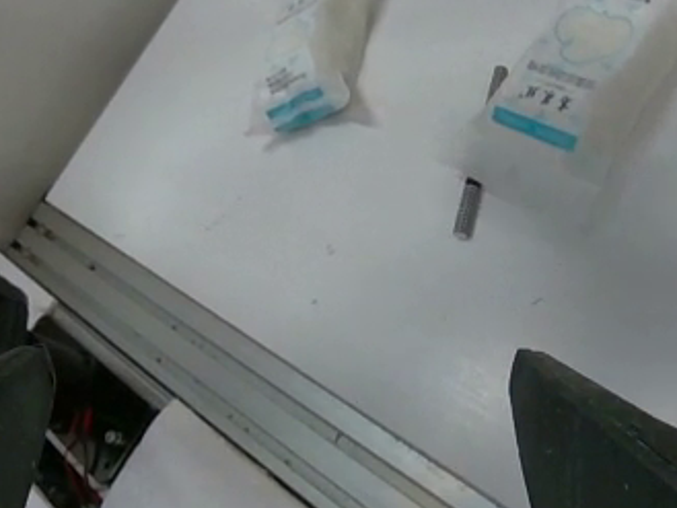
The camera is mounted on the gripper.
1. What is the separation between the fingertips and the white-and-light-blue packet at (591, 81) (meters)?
It's 0.382 m.
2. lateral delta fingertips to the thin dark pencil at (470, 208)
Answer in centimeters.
Something like 10.8 cm right.
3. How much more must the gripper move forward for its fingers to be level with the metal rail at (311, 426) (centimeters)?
17.8 cm along the approach axis.
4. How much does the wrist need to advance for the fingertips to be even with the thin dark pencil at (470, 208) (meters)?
About 0.283 m.
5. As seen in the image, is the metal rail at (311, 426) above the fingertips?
No.
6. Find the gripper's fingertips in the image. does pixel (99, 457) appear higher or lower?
In the image, pixel (99, 457) appears lower than the gripper's fingertips.
